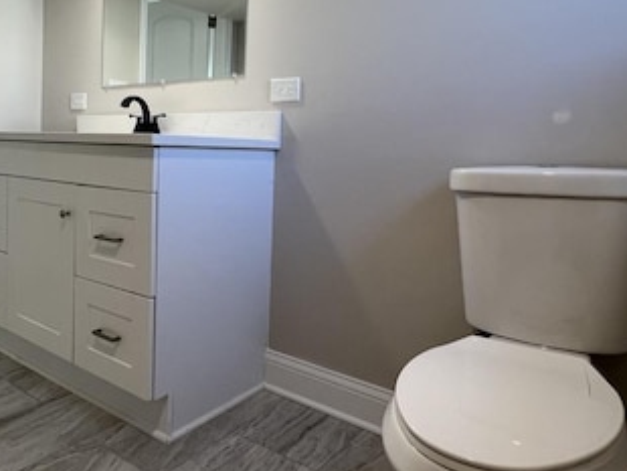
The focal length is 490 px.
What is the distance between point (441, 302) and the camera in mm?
1474

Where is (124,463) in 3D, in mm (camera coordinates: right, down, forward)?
(-512, 593, 1345)

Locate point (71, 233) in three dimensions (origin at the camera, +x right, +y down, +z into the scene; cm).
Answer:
(-77, -1, 148)

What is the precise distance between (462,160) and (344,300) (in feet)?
1.91

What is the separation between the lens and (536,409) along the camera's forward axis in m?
0.87

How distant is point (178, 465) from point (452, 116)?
1.20m

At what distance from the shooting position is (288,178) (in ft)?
5.52

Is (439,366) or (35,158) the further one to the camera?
(35,158)

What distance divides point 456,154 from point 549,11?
0.42 meters

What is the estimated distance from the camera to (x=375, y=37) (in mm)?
1451

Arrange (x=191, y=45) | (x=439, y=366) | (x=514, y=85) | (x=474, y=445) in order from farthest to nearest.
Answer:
(x=191, y=45) > (x=514, y=85) > (x=439, y=366) > (x=474, y=445)

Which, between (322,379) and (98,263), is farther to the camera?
(322,379)

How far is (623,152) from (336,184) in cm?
76

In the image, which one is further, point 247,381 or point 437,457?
point 247,381

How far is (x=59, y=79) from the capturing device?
2359mm

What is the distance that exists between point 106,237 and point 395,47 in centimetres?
102

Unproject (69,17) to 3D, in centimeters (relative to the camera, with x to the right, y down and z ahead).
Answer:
(-125, -112, 226)

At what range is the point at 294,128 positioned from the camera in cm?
164

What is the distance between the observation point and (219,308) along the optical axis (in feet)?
5.14

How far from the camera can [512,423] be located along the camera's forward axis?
2.68ft

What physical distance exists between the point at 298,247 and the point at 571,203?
0.87 meters

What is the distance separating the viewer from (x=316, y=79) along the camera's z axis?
1.57 m

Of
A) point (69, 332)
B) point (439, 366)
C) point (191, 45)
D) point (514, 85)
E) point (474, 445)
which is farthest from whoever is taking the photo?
point (191, 45)
